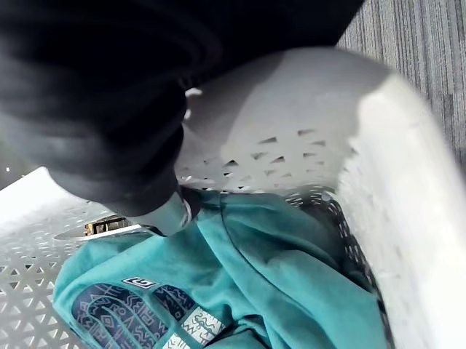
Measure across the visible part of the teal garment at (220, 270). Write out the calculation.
Real size ≈ 22.8 cm
Endpoints: (61, 270), (355, 270)
Apparent size = 355 − 61 = 294 px
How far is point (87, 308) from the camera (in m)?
0.181
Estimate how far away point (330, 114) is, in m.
0.069
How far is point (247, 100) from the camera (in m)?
0.064
